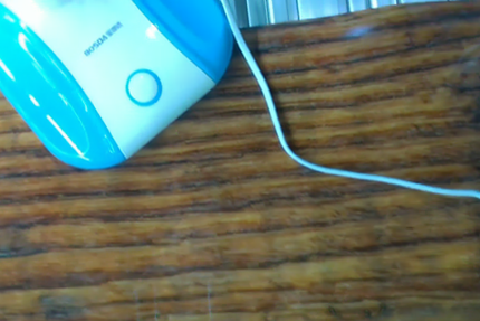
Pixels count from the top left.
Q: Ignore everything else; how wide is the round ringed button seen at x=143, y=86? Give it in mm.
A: 27 mm
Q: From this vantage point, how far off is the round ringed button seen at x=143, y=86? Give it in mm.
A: 368 mm
